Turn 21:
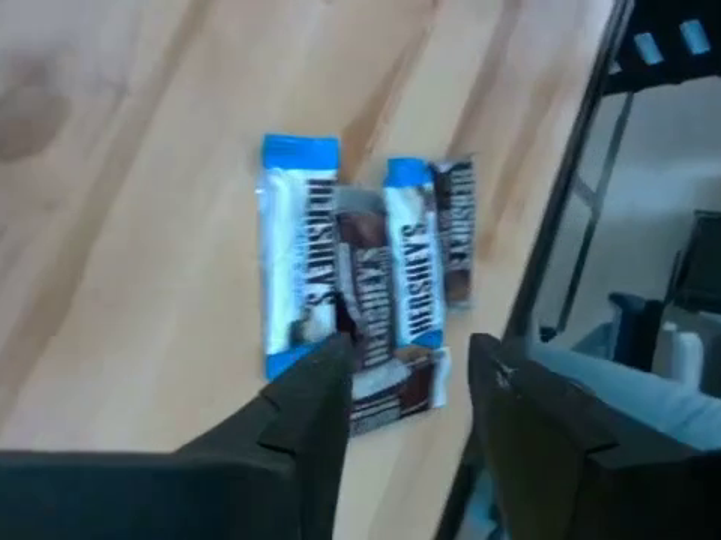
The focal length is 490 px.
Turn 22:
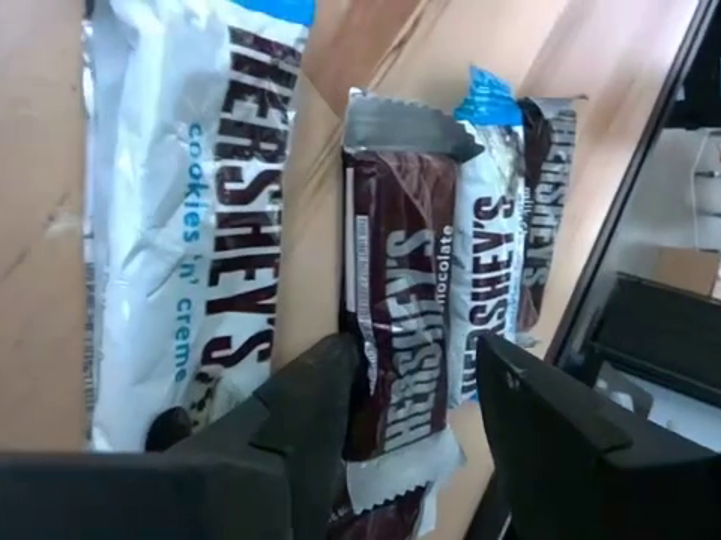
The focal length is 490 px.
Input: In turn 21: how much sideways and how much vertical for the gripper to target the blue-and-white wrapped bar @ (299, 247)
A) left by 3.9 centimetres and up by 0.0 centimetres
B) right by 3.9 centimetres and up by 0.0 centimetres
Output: A
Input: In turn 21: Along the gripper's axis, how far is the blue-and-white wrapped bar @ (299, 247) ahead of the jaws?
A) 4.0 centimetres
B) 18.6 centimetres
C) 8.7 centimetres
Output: C
